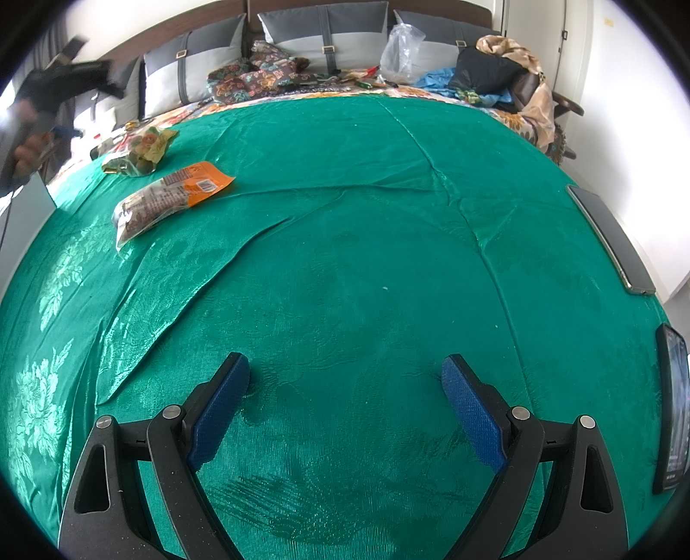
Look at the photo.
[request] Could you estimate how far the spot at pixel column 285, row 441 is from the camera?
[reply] 99 millimeters
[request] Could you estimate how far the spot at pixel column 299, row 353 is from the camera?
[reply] 125 millimeters
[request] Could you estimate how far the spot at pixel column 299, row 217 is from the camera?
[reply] 185 millimeters
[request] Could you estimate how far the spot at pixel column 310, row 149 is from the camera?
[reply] 259 millimeters
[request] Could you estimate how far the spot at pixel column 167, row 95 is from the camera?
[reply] 835 millimeters
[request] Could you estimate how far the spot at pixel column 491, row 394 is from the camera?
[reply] 77 millimeters
